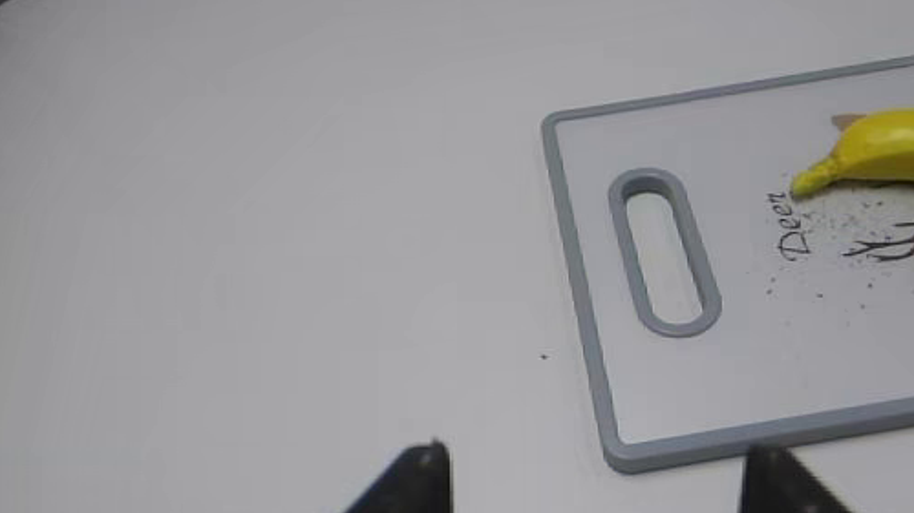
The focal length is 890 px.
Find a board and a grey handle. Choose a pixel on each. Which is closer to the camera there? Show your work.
Board: at (863, 309), depth ≈ 41.2 cm
Grey handle: at (640, 181), depth ≈ 47.8 cm
Comparison: 41.2 < 47.8
Closer to the camera: board
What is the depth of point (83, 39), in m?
0.624
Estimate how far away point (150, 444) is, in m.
0.404
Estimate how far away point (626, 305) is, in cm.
42.6
